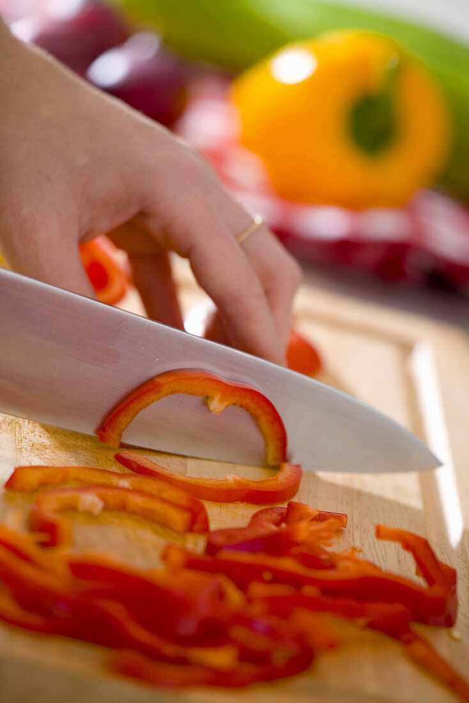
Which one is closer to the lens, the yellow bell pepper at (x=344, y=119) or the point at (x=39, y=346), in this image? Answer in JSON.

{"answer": "point at (x=39, y=346)"}

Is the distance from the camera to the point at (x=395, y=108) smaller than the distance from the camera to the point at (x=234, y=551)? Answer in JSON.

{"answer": false}

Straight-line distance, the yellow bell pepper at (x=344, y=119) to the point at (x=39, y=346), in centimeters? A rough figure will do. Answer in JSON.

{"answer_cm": 24}

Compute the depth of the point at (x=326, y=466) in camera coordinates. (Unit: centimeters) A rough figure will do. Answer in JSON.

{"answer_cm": 25}

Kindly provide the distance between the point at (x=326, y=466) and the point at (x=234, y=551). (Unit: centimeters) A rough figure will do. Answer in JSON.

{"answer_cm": 5}

